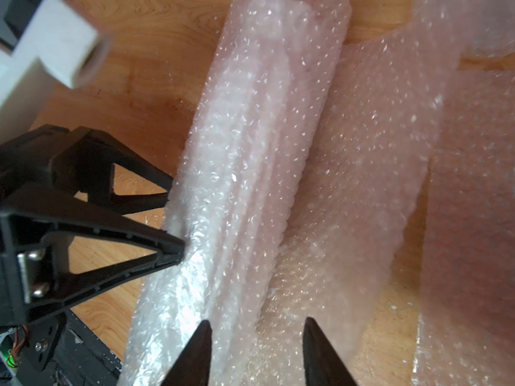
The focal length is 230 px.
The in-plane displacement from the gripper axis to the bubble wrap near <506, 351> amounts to 6.2 inches right and 2.3 inches down.
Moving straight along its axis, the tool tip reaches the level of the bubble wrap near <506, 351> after 1.2 inches.
